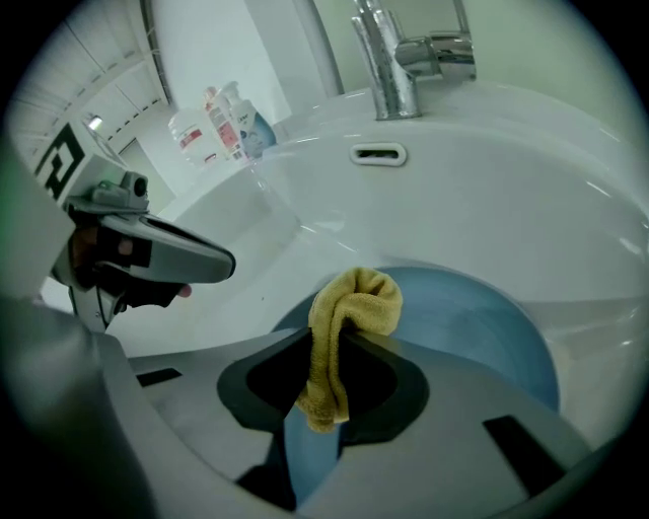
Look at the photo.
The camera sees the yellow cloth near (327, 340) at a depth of 0.09 metres.
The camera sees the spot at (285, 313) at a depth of 0.18 metres.
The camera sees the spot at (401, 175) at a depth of 0.10 metres.
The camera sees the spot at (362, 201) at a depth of 0.15 metres.
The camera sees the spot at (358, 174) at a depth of 0.13 metres.
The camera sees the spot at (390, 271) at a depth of 0.13 metres.
